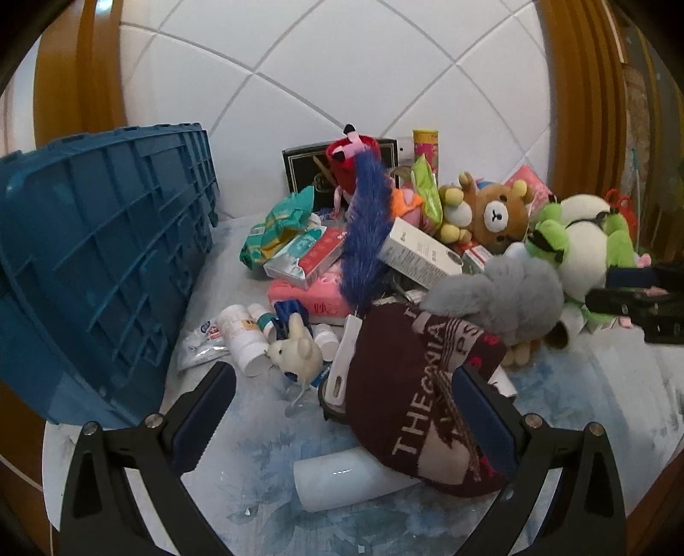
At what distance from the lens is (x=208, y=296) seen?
0.422m

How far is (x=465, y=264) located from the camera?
1.151 ft

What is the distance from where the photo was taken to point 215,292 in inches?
16.96

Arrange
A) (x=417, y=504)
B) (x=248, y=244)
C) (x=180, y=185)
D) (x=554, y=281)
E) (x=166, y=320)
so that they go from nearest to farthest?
(x=417, y=504), (x=554, y=281), (x=166, y=320), (x=180, y=185), (x=248, y=244)

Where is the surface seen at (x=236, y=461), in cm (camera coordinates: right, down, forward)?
(-10.1, 16.5, 19.8)

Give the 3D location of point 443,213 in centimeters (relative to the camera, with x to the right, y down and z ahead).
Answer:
(17.0, -12.6, 39.8)

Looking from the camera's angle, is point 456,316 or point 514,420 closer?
point 514,420

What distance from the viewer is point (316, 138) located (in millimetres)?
663

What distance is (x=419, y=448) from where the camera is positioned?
13.9 cm

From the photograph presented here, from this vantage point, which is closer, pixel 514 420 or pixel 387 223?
pixel 514 420

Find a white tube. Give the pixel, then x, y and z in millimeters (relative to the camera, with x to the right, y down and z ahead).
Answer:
(342,479), at (1, 132, 148)

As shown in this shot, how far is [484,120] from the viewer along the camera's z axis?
0.640 m

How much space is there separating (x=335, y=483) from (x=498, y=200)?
42.9cm

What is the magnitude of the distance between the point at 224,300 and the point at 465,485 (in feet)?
1.357

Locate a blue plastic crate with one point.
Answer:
(98, 257)

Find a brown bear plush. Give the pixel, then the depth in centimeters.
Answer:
[500,214], 34.3 centimeters

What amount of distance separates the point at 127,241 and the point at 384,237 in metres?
0.296

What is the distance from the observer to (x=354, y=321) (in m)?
0.258

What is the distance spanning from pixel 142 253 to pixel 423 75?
0.822 meters

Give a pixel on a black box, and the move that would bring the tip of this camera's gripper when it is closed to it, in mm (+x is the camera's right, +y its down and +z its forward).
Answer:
(308,171), offset (-78, -312, 443)

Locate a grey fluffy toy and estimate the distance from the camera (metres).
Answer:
(500, 295), 0.224 metres

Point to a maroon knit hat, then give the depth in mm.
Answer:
[419, 385], 181 mm

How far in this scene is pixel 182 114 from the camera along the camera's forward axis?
546 millimetres
